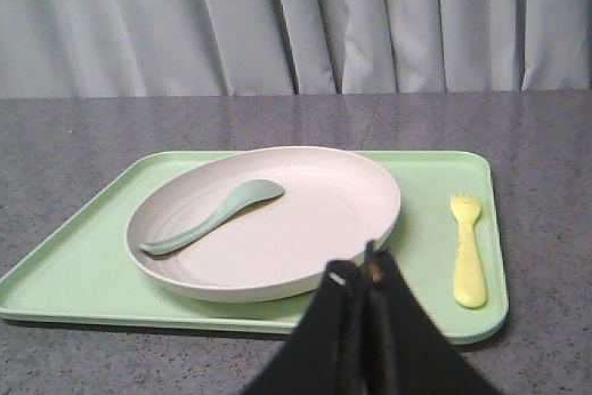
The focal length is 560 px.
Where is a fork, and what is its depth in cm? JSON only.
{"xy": [470, 284], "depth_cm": 39.2}
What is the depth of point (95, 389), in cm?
34.6
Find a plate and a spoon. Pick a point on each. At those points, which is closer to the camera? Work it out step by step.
Plate: at (269, 254), depth ≈ 45.0 cm
Spoon: at (254, 191), depth ≈ 52.0 cm
Depths: 45.0 < 52.0
Closer to the camera: plate
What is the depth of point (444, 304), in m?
0.386
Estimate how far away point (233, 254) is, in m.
0.453
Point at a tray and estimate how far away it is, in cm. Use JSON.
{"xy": [79, 279], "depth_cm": 44.7}
